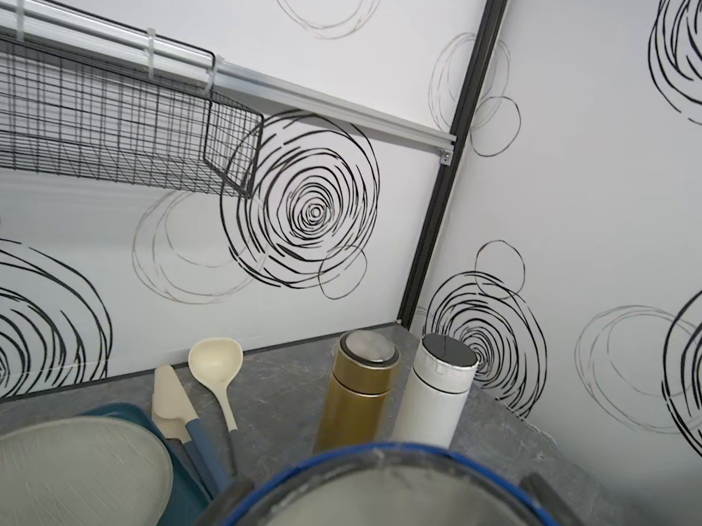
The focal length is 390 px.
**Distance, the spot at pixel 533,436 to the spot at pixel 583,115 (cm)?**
54.0 centimeters

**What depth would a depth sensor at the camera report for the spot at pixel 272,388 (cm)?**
63.2 centimeters

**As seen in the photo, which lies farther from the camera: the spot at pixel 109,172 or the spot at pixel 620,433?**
the spot at pixel 620,433

